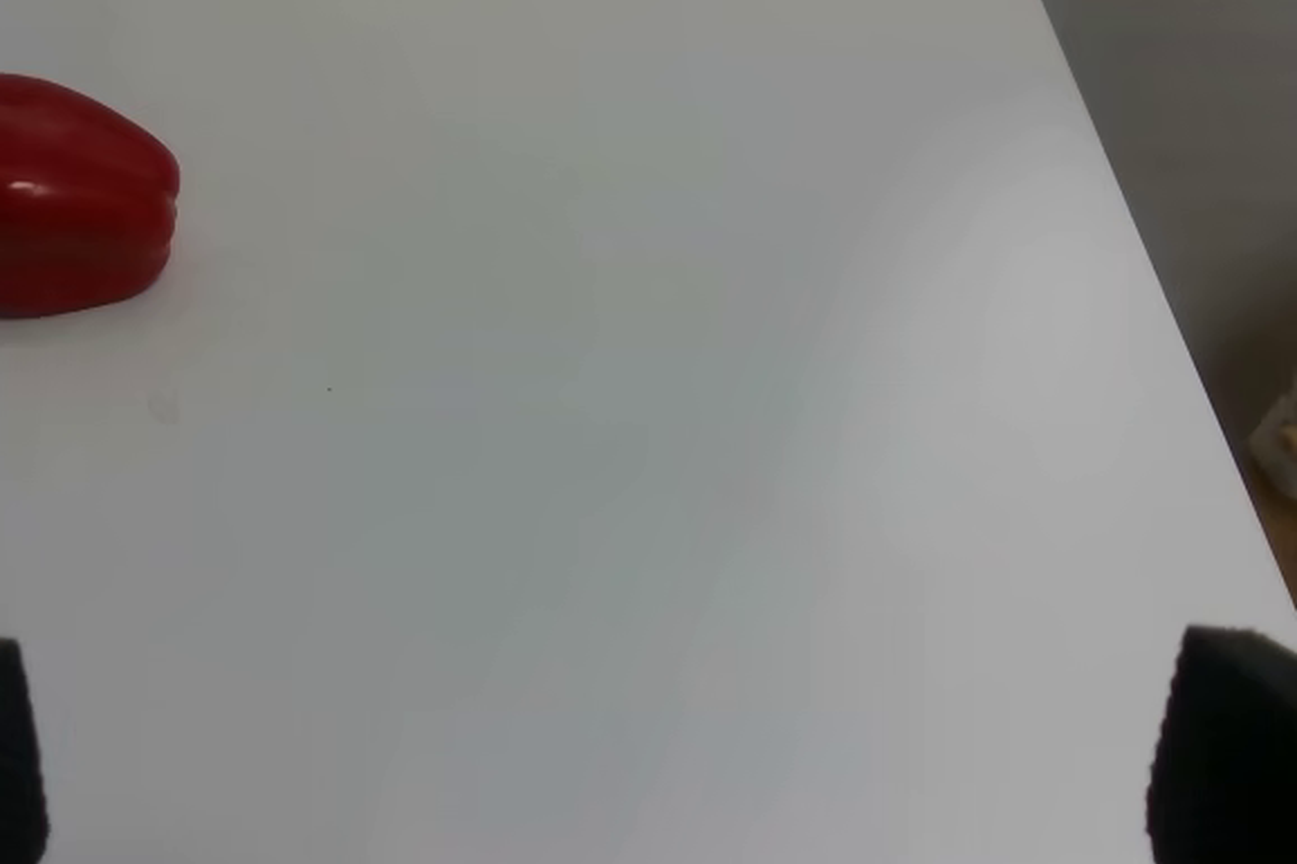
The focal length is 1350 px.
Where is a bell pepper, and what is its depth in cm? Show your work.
Position in the image: (39, 191)
Edges: (10, 317), (44, 80)
Apparent span = sqrt((44 - 10)^2 + (317 - 80)^2) = 239 px
Physical span ≈ 8.4 cm
Distance from the camera = focal length * physical span / apparent span = 1350 * 8.4 / 239 = 47.4 cm
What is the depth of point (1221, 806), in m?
0.112
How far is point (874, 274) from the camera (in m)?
0.540
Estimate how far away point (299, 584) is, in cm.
43.4
